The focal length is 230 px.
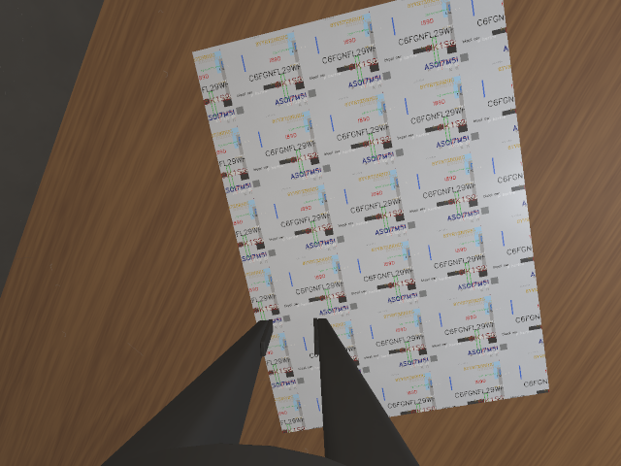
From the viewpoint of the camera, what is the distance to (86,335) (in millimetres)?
187

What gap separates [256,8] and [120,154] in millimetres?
141

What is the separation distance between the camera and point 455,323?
0.17 metres

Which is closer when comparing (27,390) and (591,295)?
(591,295)

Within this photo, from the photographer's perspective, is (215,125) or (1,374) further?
(1,374)

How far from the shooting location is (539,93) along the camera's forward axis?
0.16m

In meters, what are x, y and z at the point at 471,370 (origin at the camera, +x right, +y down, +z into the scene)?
(0.123, 0.105, 0.179)

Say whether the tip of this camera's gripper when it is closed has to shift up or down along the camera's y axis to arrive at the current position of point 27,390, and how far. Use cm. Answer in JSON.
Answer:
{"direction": "down", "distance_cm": 7.8}

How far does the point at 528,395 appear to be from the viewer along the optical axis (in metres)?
0.18

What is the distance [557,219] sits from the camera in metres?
0.17

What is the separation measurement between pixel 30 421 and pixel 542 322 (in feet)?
1.38

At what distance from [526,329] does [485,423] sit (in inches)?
3.22

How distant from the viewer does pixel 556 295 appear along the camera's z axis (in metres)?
0.17

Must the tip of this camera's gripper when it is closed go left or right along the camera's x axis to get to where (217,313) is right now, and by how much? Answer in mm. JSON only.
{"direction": "left", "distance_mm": 62}

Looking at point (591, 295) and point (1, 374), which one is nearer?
point (591, 295)

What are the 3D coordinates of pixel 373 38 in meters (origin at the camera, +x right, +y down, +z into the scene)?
(0.042, -0.132, 0.157)

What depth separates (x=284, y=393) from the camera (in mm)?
186

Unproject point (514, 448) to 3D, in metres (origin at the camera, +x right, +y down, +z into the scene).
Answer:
(0.161, 0.170, 0.184)

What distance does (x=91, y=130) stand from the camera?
171 millimetres

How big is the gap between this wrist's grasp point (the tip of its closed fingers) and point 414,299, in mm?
96

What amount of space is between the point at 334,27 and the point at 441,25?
0.233 ft

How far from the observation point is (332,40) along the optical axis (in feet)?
0.52

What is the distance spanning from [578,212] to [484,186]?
2.70 inches

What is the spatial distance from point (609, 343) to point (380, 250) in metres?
0.18

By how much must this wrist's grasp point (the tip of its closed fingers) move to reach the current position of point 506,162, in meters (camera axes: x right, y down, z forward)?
(0.147, -0.103, 0.025)
